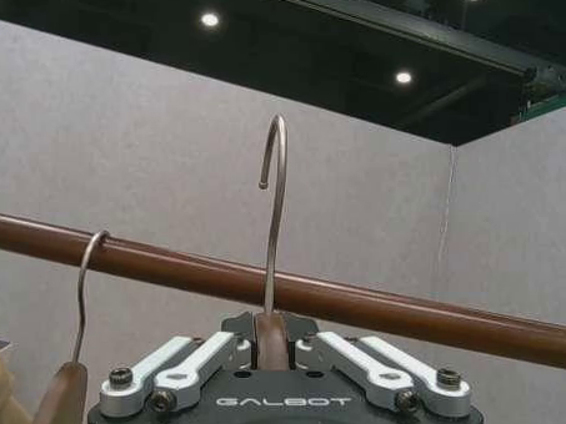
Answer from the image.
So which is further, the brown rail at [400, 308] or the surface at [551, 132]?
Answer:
The surface at [551, 132] sits farther back.
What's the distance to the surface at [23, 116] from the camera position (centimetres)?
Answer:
Depth: 172.9 centimetres.
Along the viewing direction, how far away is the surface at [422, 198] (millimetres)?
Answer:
Somewhere near 1703 millimetres.
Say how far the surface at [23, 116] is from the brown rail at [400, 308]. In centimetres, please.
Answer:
approx 182.0 centimetres
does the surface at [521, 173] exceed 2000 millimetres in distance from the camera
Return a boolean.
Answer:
False
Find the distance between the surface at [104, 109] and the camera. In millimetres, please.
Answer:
The camera is 1808 millimetres from the surface at [104, 109].
